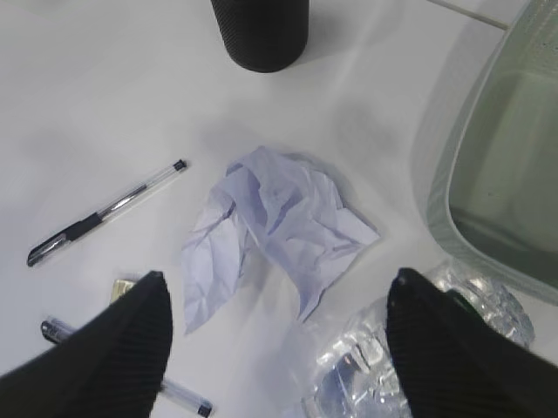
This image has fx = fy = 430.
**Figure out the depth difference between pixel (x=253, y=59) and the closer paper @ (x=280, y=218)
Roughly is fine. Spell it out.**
three inches

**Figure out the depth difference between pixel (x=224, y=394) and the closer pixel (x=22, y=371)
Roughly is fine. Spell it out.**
ten inches

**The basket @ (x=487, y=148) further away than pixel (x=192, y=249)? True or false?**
true

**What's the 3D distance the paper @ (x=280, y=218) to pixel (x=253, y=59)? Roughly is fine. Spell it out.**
six inches

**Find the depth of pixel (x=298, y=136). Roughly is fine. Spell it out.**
fifteen inches

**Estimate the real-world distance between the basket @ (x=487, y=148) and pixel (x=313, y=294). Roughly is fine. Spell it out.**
seven inches

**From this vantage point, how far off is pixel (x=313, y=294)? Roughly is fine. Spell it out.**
thirteen inches

